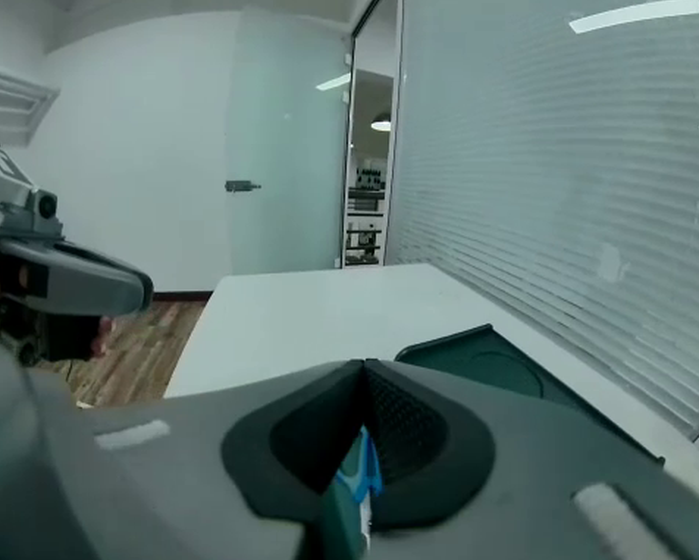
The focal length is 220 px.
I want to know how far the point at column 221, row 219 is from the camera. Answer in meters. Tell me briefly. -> The point at column 221, row 219 has a depth from the camera of 1.574 meters.
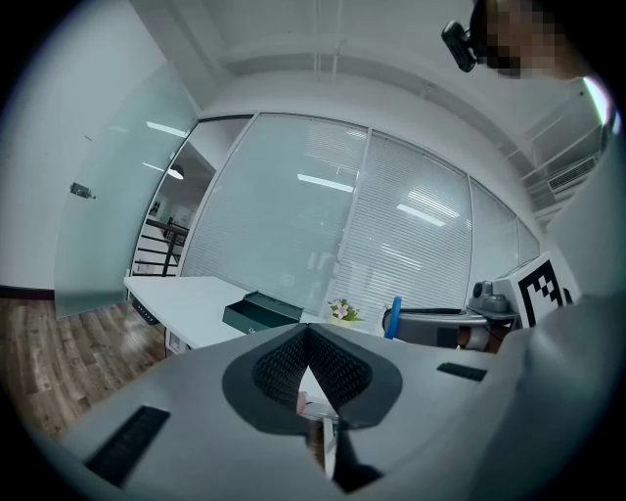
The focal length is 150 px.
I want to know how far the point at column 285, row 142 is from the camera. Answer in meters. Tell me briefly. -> The point at column 285, row 142 has a depth from the camera of 1.123 meters.
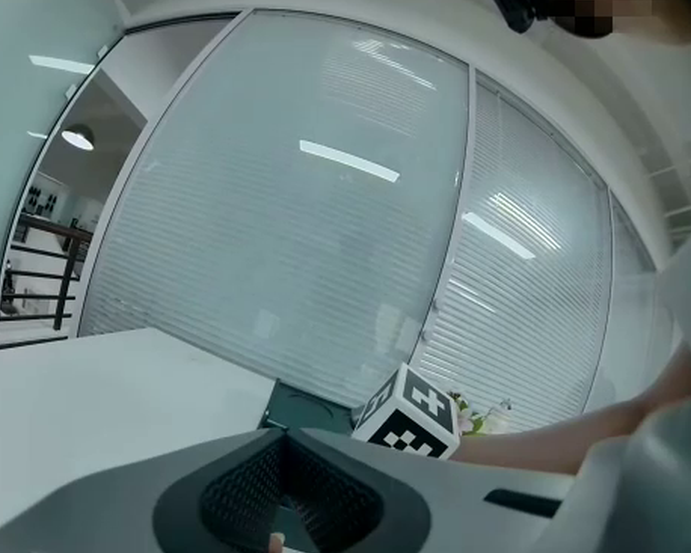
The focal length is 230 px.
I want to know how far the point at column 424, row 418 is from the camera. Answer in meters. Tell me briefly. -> The point at column 424, row 418 has a depth from the camera of 0.155 meters.
